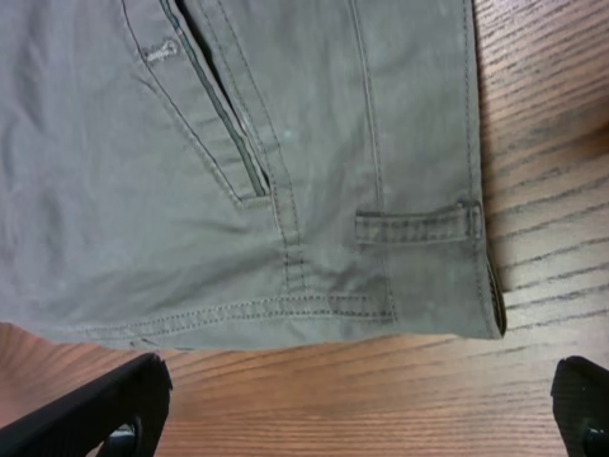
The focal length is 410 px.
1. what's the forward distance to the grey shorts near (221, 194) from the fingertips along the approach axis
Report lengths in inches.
5
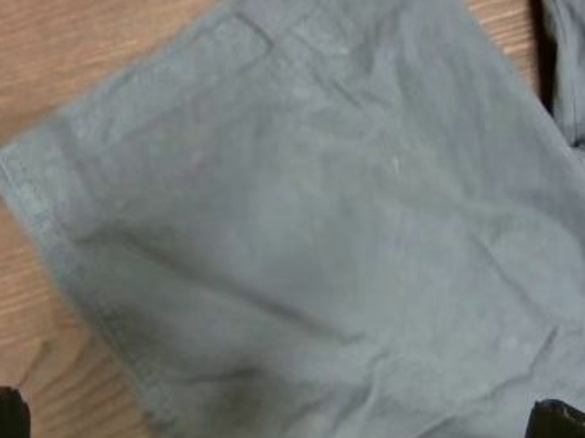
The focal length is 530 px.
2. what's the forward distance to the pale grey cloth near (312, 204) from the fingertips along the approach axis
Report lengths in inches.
9
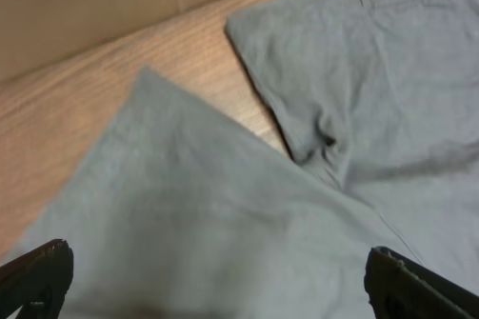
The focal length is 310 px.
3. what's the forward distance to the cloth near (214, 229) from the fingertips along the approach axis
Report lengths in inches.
7
